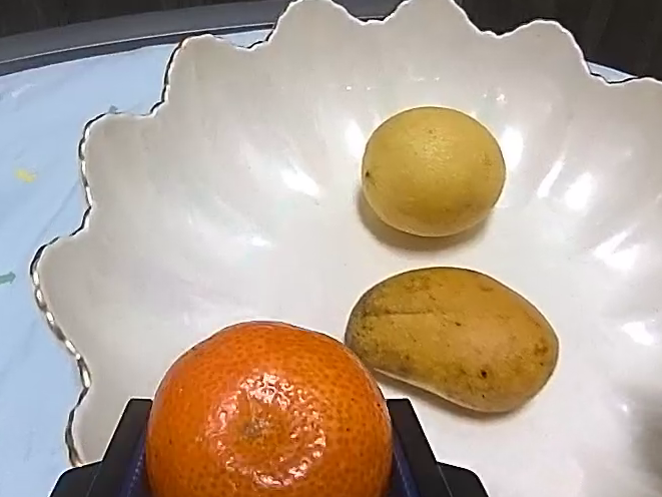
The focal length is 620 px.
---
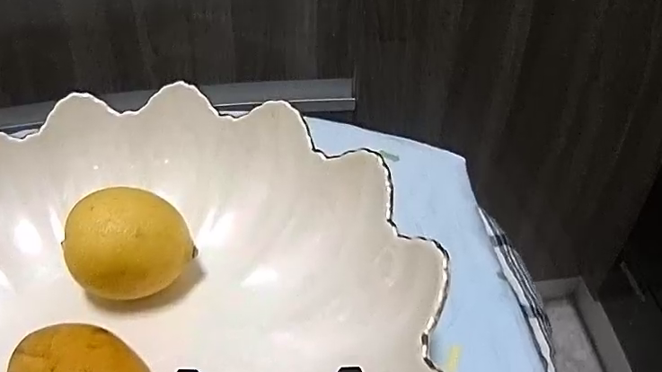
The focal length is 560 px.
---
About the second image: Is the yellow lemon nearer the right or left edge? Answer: Left
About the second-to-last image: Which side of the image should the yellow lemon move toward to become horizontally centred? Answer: Left
